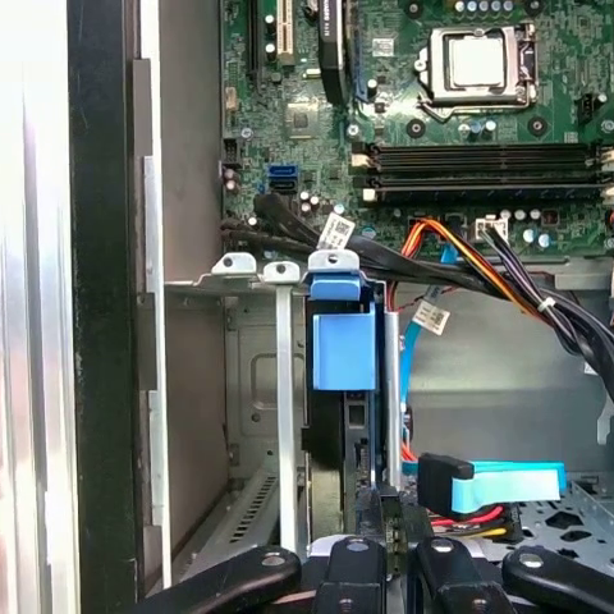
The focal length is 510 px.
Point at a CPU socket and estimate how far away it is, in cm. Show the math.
Pixel: (475, 69)
Opposite edges: (417, 72), (535, 66)
Size in pixels = √((535 − 417)² + (72 − 66)²) = 118 px
Physical size ≈ 7.3 cm
Depth = focal length × physical size / size in pixels = 510 × 7.3 / 118 = 31.6 cm
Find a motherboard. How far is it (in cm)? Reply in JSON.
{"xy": [389, 114], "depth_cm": 31.2}
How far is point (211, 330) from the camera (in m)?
0.30
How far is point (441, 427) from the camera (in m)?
0.33
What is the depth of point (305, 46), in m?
0.31
